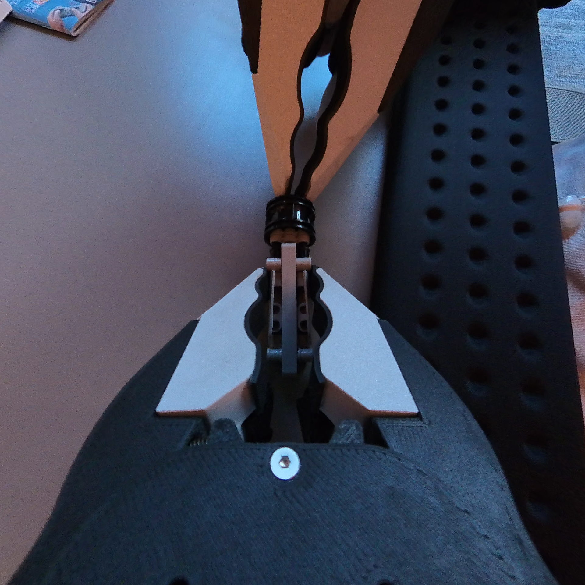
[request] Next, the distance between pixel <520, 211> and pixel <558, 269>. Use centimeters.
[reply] It's about 3.7 centimeters.
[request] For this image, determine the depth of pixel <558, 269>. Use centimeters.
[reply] Depth: 13.1 centimeters.
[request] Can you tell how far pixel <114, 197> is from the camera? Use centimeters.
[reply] Depth: 17.3 centimeters.
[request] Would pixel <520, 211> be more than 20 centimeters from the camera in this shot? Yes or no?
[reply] no
